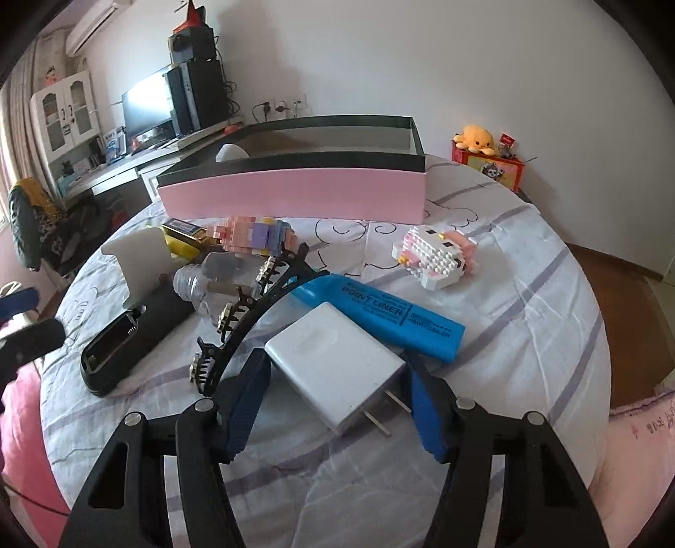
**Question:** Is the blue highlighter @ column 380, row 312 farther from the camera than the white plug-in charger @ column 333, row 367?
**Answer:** yes

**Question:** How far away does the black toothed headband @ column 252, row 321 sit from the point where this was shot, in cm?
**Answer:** 11.9 cm

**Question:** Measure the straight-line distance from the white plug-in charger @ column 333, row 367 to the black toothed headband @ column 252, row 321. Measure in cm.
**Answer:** 4.6 cm

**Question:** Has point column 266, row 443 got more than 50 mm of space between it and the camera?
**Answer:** yes

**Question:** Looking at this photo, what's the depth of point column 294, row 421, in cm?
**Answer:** 10.0 cm

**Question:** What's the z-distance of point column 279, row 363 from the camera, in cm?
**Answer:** 10.1 cm

